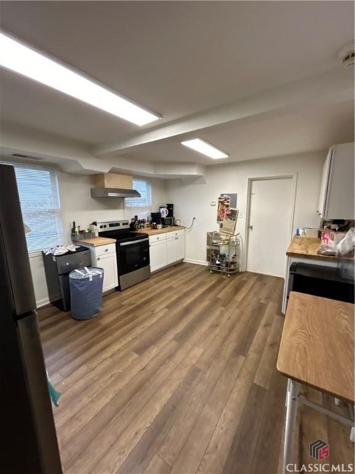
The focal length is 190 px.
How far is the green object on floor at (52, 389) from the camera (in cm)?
91.1
